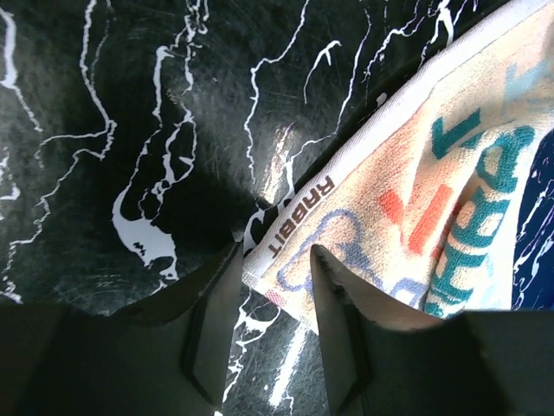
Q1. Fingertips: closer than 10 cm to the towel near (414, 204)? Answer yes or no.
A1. Yes

